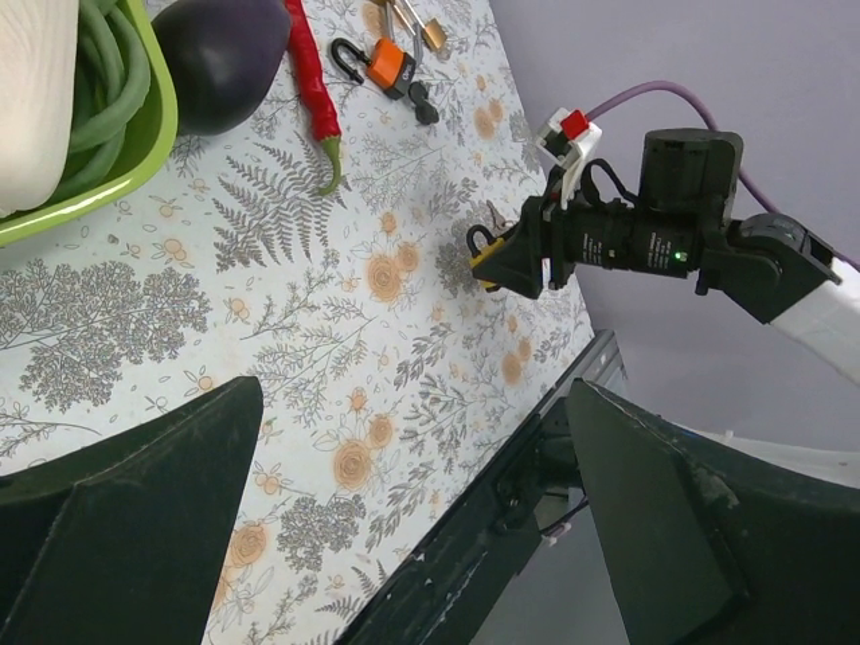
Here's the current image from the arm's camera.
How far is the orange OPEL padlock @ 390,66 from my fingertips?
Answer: Looks like 17.7 inches.
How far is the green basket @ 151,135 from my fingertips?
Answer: Looks like 9.0 inches.
